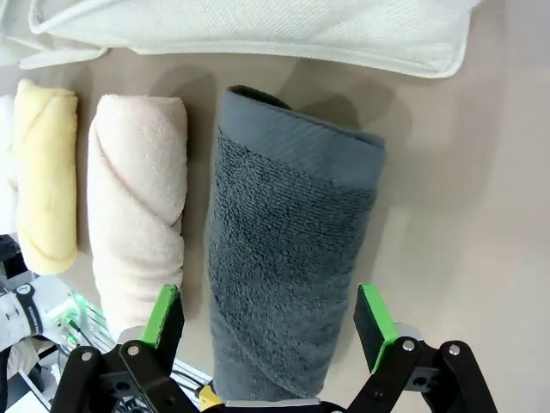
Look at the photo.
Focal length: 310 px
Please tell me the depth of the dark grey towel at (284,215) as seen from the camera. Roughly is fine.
6 inches
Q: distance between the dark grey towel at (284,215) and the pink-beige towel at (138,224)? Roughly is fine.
5 inches
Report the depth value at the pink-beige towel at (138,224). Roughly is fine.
8 inches
